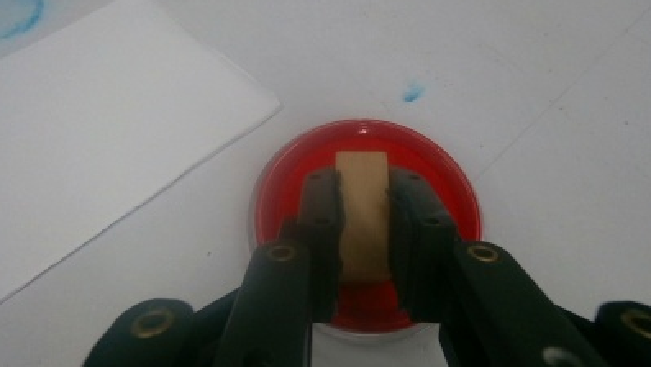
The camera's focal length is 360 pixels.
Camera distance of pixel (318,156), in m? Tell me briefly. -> Maybe 0.132 m.
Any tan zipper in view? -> no
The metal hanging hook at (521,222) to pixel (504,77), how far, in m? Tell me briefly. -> There isn't a metal hanging hook in this view.
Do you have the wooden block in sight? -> yes
